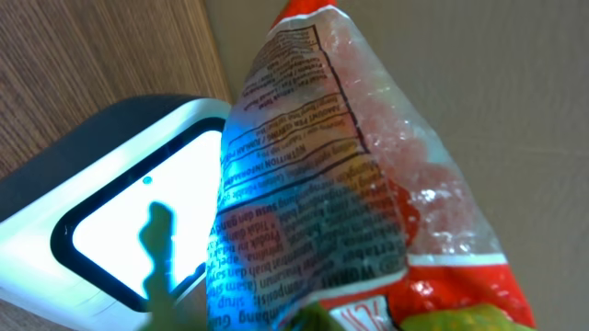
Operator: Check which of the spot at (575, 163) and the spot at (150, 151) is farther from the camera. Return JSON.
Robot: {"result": "spot at (575, 163)"}
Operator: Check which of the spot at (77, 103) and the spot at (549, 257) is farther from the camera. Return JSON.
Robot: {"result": "spot at (549, 257)"}
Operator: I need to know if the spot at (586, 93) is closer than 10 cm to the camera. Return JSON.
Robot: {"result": false}
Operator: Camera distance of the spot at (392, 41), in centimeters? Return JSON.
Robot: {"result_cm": 17.4}
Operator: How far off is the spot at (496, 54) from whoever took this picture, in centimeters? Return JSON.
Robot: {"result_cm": 15.2}
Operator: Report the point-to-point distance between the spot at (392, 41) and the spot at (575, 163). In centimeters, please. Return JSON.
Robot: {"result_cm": 11.9}
